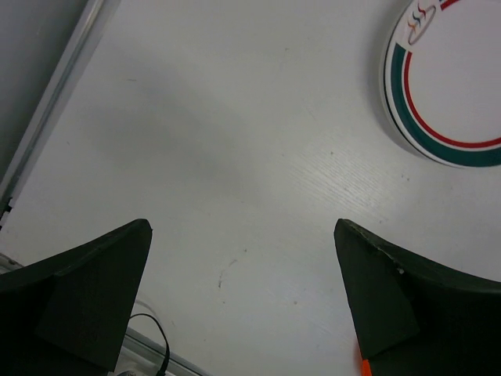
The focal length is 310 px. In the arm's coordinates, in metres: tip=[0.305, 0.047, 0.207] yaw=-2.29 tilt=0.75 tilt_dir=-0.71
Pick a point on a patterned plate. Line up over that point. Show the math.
Patterned plate: pixel (442, 59)
Where the gripper would land: (249, 183)
Error right in the picture ~ 0.203 m
Error up in the picture ~ 0.133 m
Picture right, in the arm's axes = (cos(yaw), sin(yaw)) = (cos(-2.29), sin(-2.29)) = (-0.659, -0.752)
Picture up, in the arm's axes = (-sin(yaw), cos(yaw)) = (0.752, -0.659)
Move = error right * picture right + error up * picture up = 0.203 * (-0.659, -0.752) + 0.133 * (0.752, -0.659) = (-0.034, -0.240) m
New position = tip + move = (0.305, 0.047) + (-0.034, -0.240) = (0.271, -0.193) m
Distance to move = sqrt((-0.034)**2 + (-0.240)**2) = 0.242 m
Lined up to begin with (within 0.02 m)? 0.242 >= 0.02, so no
